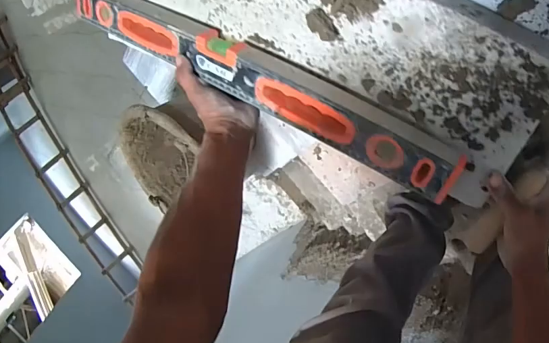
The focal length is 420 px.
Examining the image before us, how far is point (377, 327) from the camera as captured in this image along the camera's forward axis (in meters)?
0.548

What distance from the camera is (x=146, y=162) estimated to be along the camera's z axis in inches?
32.07

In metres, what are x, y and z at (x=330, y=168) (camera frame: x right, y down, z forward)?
(0.107, -0.005, 0.787)

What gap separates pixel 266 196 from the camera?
298.7cm

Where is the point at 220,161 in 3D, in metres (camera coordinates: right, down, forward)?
(-0.058, -0.011, 0.445)

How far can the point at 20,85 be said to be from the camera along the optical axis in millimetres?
4618

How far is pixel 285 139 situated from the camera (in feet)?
2.521

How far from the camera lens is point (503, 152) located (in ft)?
1.243

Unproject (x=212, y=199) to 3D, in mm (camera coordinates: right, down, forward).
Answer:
(-61, 26, 403)

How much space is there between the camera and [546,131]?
0.372 metres

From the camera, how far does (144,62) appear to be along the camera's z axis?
87.6cm

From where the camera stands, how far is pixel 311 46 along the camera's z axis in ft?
1.438
